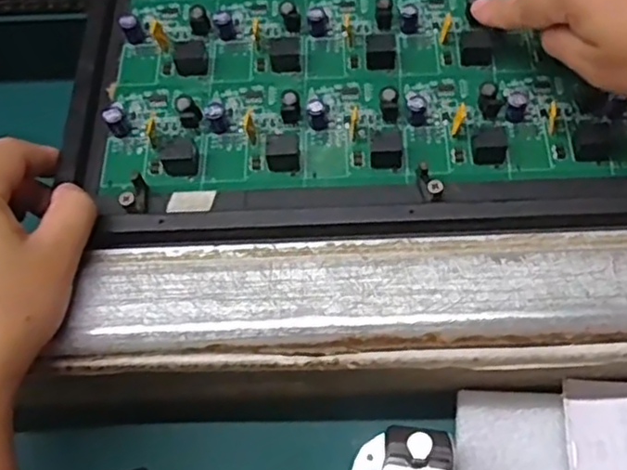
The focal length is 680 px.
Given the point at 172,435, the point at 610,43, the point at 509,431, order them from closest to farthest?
the point at 610,43
the point at 509,431
the point at 172,435

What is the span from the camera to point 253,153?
33.9 centimetres

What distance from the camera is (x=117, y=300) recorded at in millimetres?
294

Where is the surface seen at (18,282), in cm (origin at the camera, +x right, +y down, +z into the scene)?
(-11.1, 1.8, 26.5)

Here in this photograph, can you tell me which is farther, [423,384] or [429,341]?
[423,384]

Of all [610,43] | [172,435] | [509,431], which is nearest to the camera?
[610,43]

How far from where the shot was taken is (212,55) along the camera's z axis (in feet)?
1.231

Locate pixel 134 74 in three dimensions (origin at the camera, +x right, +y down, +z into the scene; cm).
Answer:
(-9.5, -8.5, 37.3)

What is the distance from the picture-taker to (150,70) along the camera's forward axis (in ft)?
1.229

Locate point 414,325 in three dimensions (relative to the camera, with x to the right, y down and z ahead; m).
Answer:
(0.042, 0.037, 0.276)

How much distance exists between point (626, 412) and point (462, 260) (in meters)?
0.105

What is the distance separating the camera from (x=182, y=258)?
1.001ft

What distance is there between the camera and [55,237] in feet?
0.933

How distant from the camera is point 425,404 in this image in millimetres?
317

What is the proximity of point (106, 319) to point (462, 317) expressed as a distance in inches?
5.86

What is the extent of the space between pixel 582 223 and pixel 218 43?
0.215m

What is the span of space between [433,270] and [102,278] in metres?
0.143

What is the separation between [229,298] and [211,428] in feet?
0.262

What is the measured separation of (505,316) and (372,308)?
0.056m

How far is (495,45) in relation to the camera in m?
0.361

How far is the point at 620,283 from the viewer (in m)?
0.276

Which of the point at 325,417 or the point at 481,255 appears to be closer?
the point at 481,255

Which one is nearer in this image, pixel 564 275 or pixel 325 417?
pixel 564 275
